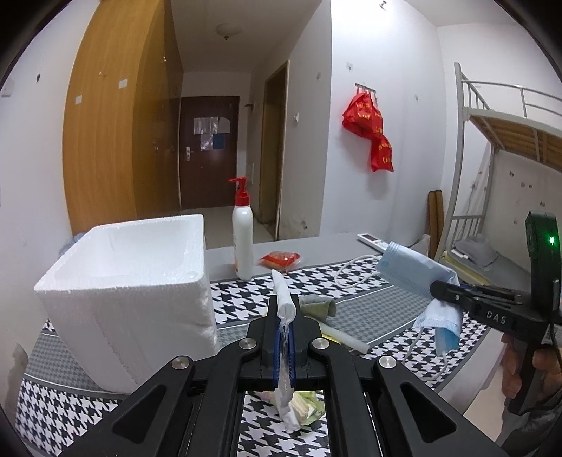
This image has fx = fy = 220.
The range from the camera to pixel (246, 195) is 39.0 centimetres.
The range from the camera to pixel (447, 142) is 170.3 centimetres.
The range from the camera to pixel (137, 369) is 15.4 centimetres.
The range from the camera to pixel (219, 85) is 291.8 centimetres.
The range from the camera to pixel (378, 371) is 6.0 centimetres.
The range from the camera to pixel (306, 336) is 8.3 centimetres.
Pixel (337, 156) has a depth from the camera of 137.9 centimetres.
